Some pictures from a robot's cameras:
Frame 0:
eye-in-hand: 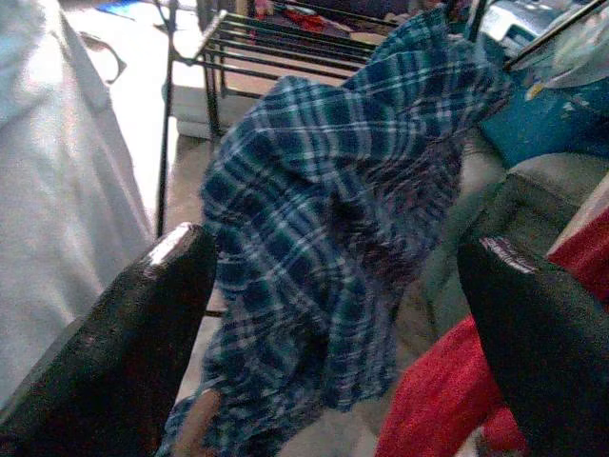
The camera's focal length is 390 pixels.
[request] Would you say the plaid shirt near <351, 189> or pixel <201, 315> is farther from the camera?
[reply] the plaid shirt near <351, 189>
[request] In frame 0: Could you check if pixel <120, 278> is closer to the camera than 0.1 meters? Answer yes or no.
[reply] yes
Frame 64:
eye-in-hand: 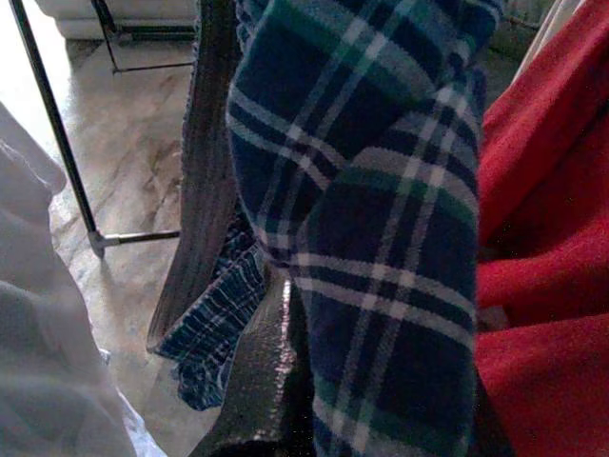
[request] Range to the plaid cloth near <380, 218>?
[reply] 0.056 meters
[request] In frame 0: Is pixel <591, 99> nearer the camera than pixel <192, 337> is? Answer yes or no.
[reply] no
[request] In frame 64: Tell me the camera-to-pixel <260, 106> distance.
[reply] 0.059 meters
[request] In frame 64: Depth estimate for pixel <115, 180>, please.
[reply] 0.914 meters
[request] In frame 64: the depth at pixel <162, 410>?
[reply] 0.665 meters
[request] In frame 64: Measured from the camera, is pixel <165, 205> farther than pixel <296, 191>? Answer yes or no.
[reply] yes
